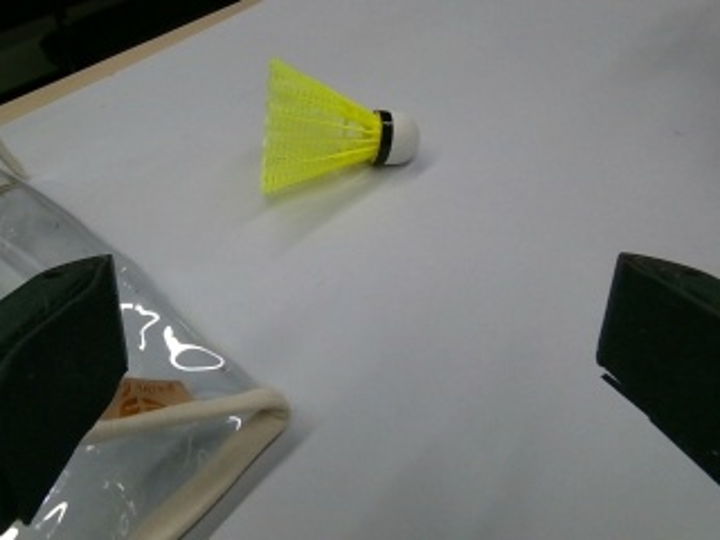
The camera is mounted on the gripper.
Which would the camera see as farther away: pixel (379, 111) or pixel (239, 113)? Pixel (239, 113) is further away.
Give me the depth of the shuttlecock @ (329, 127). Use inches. The depth is 9.0 inches.
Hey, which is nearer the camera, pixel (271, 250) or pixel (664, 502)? Pixel (664, 502), it seems.
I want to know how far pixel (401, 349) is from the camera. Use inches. Somewhere near 7.0 inches.
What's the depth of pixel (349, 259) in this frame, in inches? 8.3 inches.
